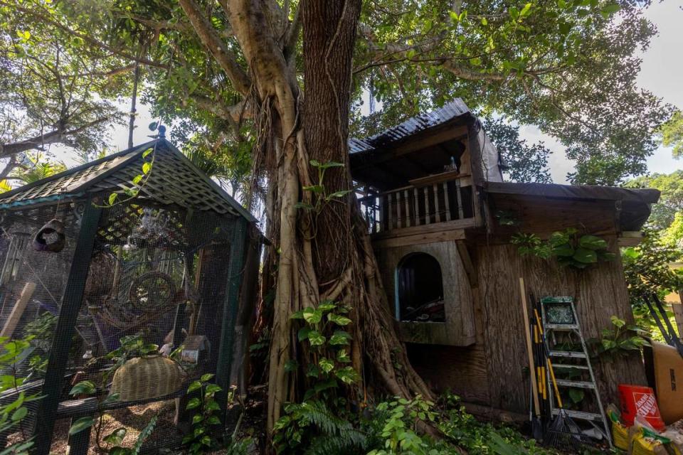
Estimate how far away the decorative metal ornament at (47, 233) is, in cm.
234.4
